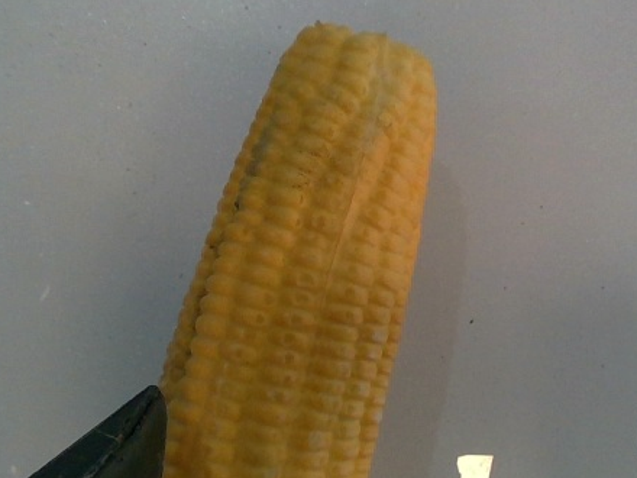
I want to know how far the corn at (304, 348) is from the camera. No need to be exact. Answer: approximately 11 cm
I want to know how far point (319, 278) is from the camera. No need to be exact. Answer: approximately 11 cm
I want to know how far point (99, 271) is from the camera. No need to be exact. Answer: approximately 17 cm
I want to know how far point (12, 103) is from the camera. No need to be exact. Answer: approximately 18 cm
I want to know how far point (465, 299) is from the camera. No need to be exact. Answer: approximately 15 cm
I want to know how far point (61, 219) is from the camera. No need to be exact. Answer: approximately 17 cm
